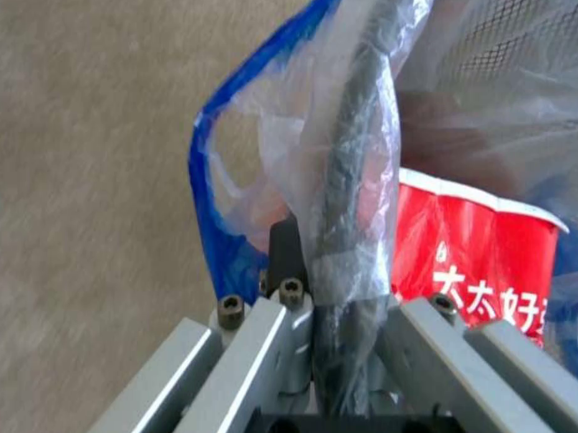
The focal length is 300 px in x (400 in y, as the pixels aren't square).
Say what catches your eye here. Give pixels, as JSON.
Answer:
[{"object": "crushed red-white paper bowl", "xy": [480, 253]}]

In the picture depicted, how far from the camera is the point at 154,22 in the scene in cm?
46.1

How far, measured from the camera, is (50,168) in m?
0.390

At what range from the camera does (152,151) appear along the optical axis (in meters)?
0.435

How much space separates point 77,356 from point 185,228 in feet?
0.581

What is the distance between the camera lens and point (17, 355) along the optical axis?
35.3 centimetres

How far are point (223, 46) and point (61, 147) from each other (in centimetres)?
25.8

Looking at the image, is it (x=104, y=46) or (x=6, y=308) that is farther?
(x=104, y=46)

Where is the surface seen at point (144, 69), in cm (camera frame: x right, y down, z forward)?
(-21.5, -16.4, 44.7)

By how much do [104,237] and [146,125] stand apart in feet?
0.433

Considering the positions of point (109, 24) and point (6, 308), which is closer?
point (6, 308)

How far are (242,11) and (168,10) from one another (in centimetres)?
11.9

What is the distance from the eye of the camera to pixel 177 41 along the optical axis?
46.9 cm

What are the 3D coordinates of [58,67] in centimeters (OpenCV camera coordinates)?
(-31.7, -15.4, 40.9)

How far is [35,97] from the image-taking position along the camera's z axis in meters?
0.395

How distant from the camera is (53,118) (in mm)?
399

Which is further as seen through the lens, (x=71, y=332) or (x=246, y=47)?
(x=246, y=47)

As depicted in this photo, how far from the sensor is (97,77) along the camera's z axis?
42.4cm
